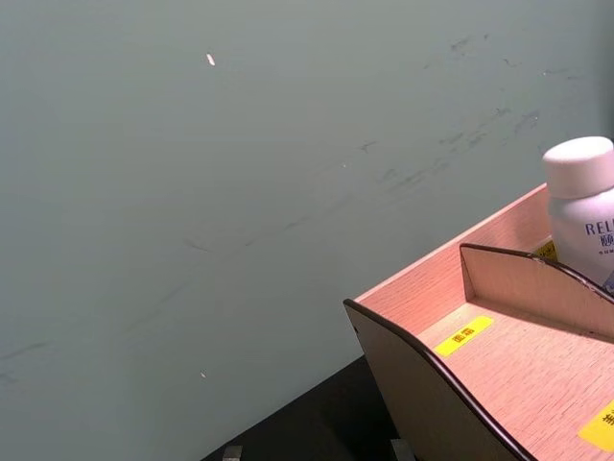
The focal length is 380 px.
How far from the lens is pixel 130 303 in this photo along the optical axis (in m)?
0.362

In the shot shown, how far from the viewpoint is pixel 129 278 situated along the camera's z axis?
35.7 cm

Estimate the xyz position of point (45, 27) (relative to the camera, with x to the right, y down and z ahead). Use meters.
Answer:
(-0.214, -0.160, 0.305)

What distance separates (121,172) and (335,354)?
297 mm

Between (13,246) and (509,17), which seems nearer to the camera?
(13,246)

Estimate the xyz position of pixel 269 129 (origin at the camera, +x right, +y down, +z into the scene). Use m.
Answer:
(-0.039, -0.094, 0.374)

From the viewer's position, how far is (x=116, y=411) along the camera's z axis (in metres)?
0.375

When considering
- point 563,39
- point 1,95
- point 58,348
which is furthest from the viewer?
point 563,39

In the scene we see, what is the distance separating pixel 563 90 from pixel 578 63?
39 mm

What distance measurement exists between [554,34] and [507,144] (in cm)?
14.5

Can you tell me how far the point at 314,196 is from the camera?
0.400 meters

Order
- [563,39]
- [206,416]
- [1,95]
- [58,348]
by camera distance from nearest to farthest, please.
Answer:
[1,95] → [58,348] → [206,416] → [563,39]

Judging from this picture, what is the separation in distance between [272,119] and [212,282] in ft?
0.571

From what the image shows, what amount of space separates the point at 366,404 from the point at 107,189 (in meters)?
0.321

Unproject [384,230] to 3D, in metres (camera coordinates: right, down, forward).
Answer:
(0.086, 0.006, 0.432)

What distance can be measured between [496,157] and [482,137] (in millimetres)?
34

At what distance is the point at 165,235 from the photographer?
36.1cm

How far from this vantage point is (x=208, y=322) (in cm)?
38.8

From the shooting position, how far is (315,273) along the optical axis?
1.361 feet

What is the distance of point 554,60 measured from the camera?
1.532 ft

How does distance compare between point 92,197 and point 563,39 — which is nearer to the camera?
point 92,197

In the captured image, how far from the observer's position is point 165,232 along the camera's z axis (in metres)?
0.361

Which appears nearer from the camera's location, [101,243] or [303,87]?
[101,243]
